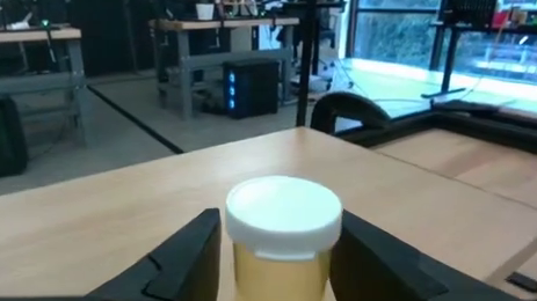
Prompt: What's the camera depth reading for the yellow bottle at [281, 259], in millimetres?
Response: 85

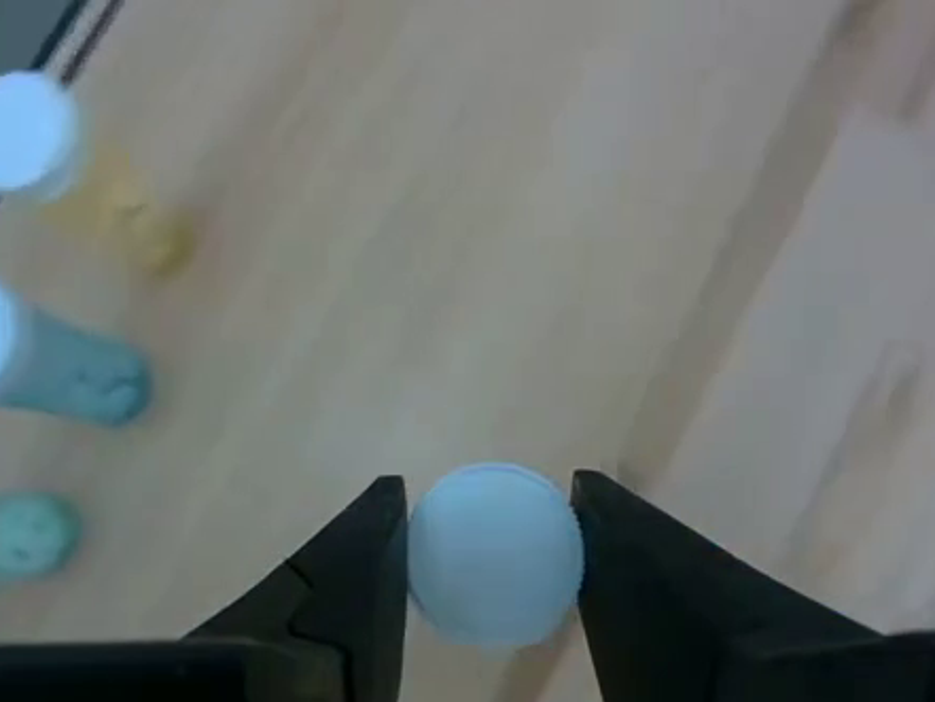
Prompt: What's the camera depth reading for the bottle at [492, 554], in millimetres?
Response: 94

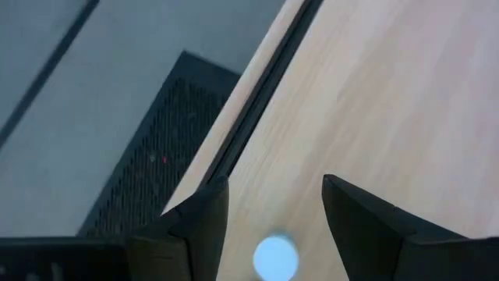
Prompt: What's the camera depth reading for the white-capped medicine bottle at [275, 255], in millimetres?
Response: 158

